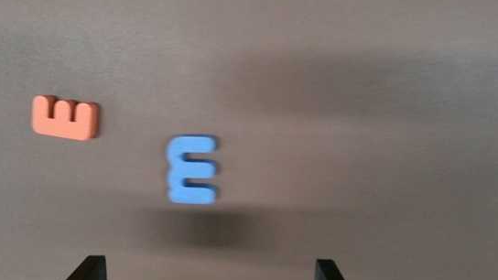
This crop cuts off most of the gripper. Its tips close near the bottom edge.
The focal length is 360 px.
(1) By how much should the gripper move forward to bring its tips level with the blue letter at 185,169 (cm)? Roughly is fine.
Solution: 3 centimetres
(2) To grab the blue letter at 185,169, do I steer left or right?
Solution: left
